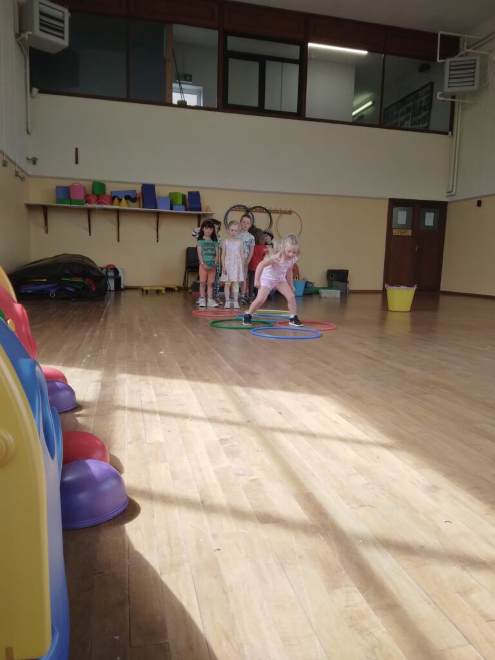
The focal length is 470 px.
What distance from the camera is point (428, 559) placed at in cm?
119

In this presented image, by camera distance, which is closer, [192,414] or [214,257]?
[192,414]

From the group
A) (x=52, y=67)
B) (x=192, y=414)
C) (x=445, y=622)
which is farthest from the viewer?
(x=52, y=67)

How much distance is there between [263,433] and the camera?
2.01 meters

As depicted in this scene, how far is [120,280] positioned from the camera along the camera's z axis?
9.11 m

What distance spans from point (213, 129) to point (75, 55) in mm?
2786

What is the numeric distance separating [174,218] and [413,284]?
5.73 meters

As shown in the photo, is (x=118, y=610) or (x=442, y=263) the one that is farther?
(x=442, y=263)

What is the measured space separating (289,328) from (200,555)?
3.76 meters

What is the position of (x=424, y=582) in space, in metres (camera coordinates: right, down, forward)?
(0.41, 0.59, 1.10)

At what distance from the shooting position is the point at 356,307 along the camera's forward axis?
745 cm

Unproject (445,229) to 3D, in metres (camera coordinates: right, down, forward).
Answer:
(4.65, -2.37, 11.13)

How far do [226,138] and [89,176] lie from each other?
2764mm

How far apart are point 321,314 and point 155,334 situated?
2707 mm

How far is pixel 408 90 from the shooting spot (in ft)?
34.8

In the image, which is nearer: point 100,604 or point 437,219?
point 100,604

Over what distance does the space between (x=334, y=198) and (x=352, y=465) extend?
932 centimetres

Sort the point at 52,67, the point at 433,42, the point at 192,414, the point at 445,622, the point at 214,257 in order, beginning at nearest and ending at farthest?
the point at 445,622 < the point at 192,414 < the point at 214,257 < the point at 52,67 < the point at 433,42

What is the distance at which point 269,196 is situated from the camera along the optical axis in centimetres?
994

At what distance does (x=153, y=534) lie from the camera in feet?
4.19

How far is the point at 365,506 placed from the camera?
56.6 inches

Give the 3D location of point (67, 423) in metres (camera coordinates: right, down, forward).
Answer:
(-0.78, 0.41, 2.05)

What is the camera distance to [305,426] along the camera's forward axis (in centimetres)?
211
